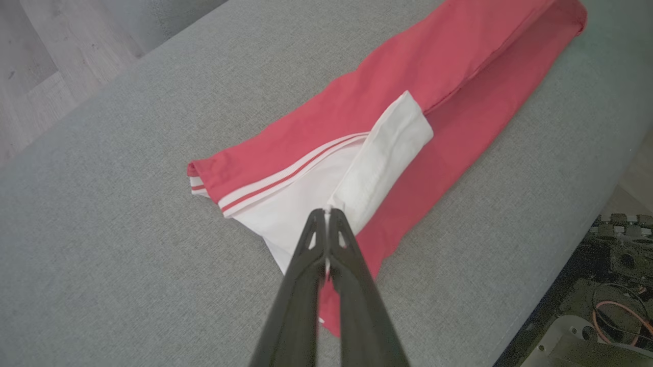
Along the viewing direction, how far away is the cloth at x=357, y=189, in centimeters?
Roughly 12.5 cm.
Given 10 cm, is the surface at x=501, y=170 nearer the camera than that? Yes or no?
no
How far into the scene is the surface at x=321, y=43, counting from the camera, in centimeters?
26.7 cm, roughly.
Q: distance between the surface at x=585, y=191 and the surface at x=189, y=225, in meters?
They're about 0.371 m apart.
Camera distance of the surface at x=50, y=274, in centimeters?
Estimated at 21.1 cm.
